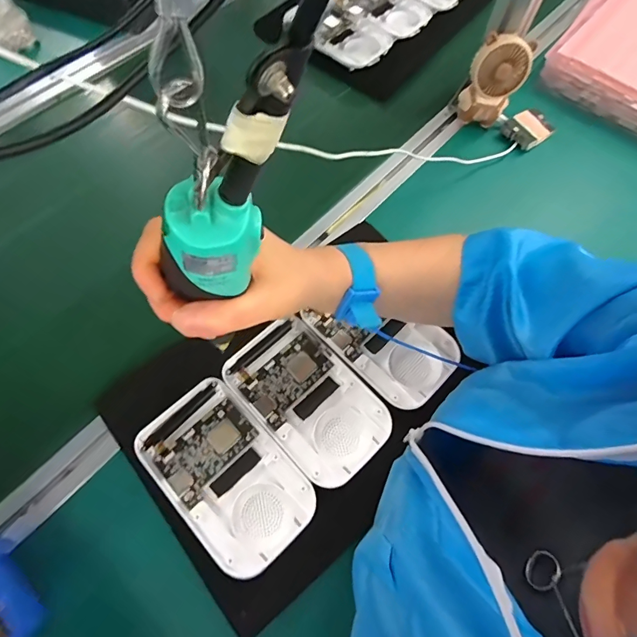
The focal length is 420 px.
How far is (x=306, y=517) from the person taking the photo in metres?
0.36

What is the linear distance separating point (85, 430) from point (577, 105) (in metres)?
0.75

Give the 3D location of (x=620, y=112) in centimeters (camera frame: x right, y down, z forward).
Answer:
(40.6, -27.7, 56.7)

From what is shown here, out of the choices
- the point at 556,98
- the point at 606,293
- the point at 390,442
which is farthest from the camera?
the point at 556,98

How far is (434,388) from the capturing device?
40.3cm

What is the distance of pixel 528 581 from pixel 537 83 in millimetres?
646

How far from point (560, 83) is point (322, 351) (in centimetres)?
52.8

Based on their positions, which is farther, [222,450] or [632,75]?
[632,75]

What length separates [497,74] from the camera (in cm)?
51.3

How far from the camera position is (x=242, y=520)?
362 millimetres

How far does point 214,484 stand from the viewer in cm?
37.3

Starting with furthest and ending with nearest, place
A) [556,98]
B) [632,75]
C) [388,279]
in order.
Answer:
[632,75]
[556,98]
[388,279]

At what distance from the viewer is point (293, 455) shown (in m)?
0.38

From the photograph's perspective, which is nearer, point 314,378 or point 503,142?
point 314,378

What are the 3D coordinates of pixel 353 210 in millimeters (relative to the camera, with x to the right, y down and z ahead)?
(43, -132, 516)

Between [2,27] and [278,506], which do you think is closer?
[278,506]

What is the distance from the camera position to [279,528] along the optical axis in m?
0.36

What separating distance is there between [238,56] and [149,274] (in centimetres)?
77.3

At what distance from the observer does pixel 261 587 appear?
339 mm

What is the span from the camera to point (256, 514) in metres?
0.36

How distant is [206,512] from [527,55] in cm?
60.9

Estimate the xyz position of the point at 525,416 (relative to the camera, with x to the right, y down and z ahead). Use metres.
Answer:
(0.139, 0.066, 0.284)

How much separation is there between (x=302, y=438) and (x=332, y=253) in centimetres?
18.1
